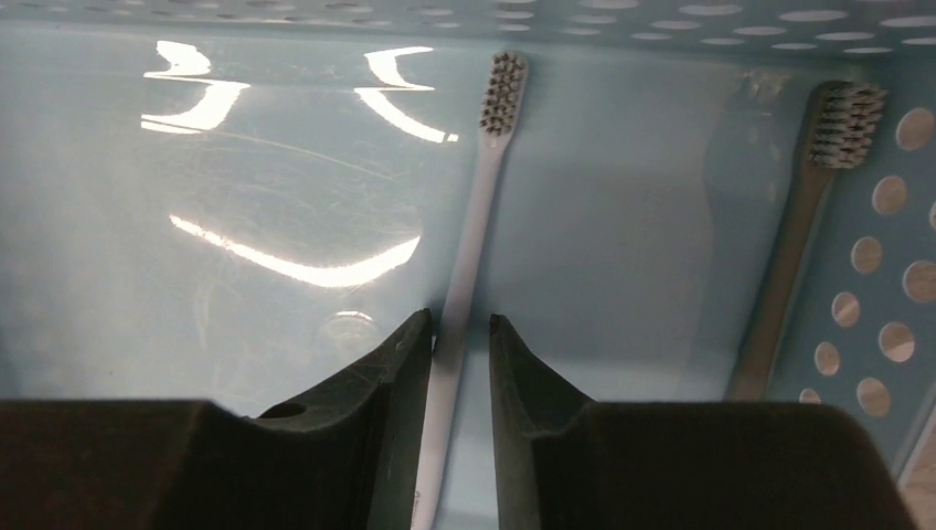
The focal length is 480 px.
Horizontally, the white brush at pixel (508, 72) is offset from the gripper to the right.
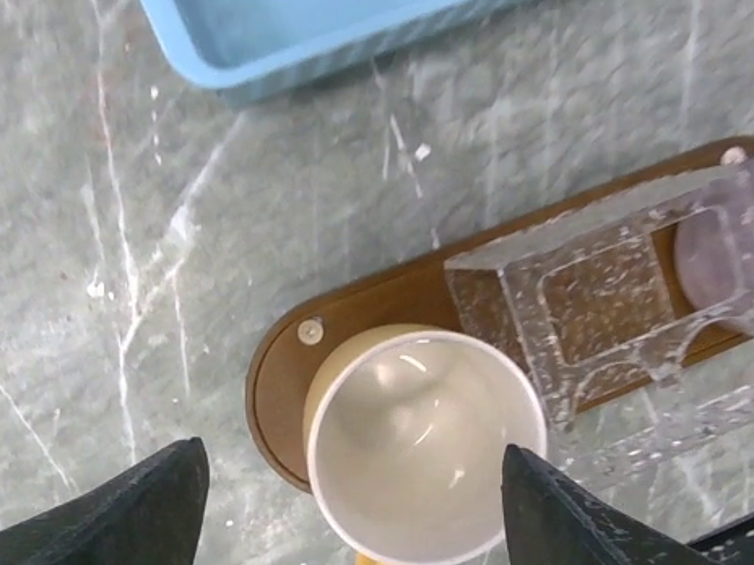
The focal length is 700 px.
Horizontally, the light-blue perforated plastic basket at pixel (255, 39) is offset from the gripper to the left.
